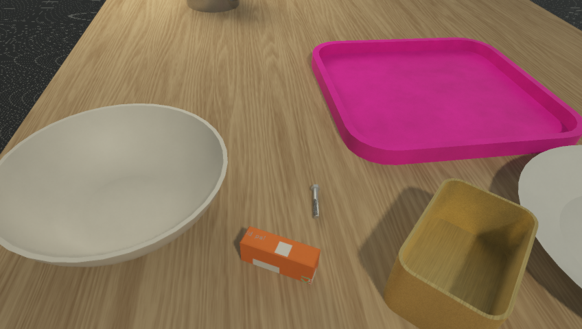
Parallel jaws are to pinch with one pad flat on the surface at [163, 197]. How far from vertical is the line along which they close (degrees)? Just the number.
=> 0
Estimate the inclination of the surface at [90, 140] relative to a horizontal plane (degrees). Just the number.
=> 52
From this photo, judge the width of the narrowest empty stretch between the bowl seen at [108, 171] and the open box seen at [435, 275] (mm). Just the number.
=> 117
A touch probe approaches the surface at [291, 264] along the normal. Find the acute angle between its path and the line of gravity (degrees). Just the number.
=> 89
